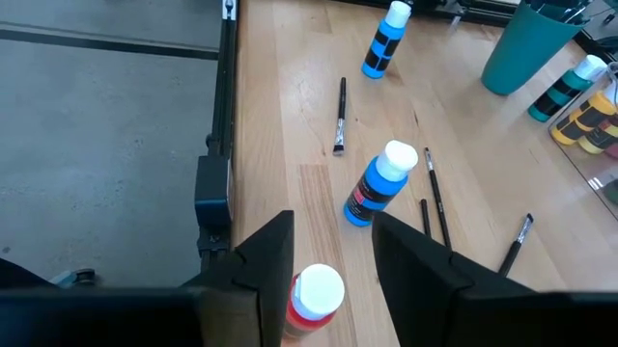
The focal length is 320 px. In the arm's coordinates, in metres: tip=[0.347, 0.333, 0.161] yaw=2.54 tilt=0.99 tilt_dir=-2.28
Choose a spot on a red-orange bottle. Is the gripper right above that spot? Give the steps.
Red-orange bottle: at (313, 295)
Going straight down, the gripper lands at: (305, 284)
Error right in the image ≈ 0.005 m
Error up in the image ≈ -0.005 m
Image right, in the arm's axes = (cos(yaw), sin(yaw)) = (cos(2.54), sin(2.54)) = (-0.824, 0.566)
Image up, in the arm's axes = (-sin(yaw), cos(yaw)) = (-0.566, -0.824)
Move = error right × image right + error up × image up = 0.005 × (-0.824, 0.566) + (-0.005) × (-0.566, -0.824) = (-0.001, 0.007) m
Goal = tip + move = (0.347, 0.333) + (-0.001, 0.007) = (0.346, 0.340) m
Length of the move = √((-0.001)² + 0.007²) = 0.007 m
Lined up (within 0.02 m)? 0.007 < 0.02, so yes
